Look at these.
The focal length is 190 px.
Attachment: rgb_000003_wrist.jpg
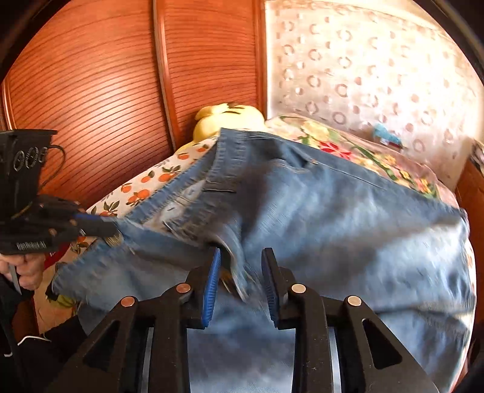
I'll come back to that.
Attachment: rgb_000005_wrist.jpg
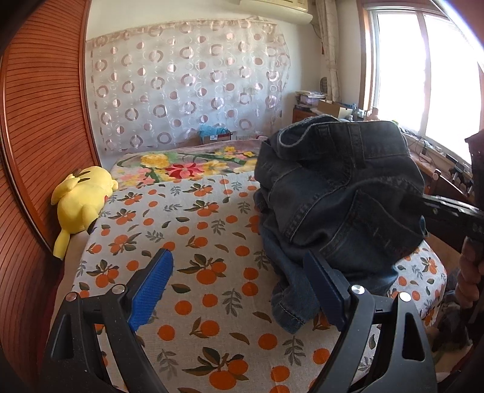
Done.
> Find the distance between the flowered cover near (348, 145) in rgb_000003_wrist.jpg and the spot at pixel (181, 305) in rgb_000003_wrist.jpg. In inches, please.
Approximately 45.9 inches
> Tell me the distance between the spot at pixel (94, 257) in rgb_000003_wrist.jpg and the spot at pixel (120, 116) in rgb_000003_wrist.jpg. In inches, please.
Approximately 25.0 inches
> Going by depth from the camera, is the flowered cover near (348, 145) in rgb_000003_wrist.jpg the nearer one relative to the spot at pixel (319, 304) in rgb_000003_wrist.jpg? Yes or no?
No
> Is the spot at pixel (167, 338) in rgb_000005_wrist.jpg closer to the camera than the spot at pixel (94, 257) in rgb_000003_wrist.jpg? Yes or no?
Yes
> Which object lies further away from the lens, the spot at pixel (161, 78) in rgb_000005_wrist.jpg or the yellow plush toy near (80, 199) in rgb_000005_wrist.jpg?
The spot at pixel (161, 78) in rgb_000005_wrist.jpg
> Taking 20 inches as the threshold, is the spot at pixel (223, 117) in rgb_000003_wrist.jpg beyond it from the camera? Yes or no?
Yes
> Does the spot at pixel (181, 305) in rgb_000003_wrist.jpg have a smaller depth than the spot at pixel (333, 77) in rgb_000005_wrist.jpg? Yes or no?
Yes
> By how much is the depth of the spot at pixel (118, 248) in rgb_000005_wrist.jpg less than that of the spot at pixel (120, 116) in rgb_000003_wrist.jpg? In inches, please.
12.6 inches
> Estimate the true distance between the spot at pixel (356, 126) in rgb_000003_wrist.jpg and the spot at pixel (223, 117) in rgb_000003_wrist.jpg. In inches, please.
Approximately 59.2 inches
